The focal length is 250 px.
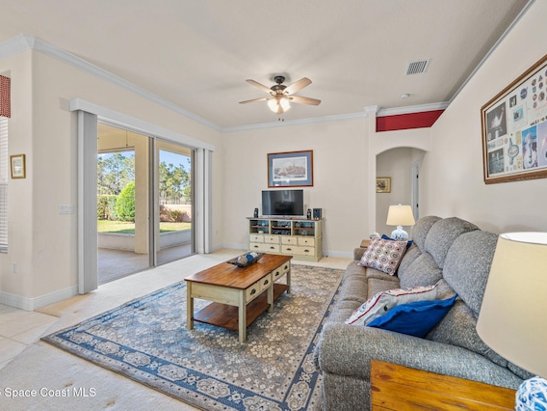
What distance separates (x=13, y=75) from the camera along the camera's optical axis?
2775mm

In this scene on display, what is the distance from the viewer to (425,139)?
4359mm

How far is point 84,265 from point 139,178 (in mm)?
2504

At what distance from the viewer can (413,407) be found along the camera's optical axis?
2.63ft

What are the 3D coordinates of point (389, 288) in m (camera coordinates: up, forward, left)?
(-0.72, 2.19, -1.01)

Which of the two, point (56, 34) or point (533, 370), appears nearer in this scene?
point (533, 370)

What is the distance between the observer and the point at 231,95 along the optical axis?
4.08m

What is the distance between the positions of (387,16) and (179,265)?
4415 millimetres

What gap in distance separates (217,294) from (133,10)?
2629 millimetres

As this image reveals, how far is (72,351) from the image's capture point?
1944 mm

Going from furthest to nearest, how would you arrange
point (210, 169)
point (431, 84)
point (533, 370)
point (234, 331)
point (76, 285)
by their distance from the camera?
1. point (210, 169)
2. point (431, 84)
3. point (76, 285)
4. point (234, 331)
5. point (533, 370)

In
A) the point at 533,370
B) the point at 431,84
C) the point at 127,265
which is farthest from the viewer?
the point at 127,265

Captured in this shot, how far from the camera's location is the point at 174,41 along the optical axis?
105 inches

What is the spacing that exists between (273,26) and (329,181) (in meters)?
3.19

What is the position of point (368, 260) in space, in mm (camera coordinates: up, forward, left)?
(-611, 2834, -1066)

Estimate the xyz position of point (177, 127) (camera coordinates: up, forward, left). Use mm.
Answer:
(1431, 4648, 1768)

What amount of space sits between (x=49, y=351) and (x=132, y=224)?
375 centimetres

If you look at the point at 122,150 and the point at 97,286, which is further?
the point at 122,150

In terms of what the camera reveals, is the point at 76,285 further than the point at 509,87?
Yes

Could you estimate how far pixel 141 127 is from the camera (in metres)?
3.85

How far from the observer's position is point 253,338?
2153 mm

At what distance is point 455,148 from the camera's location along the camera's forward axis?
124 inches

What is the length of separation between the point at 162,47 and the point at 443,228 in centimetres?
336
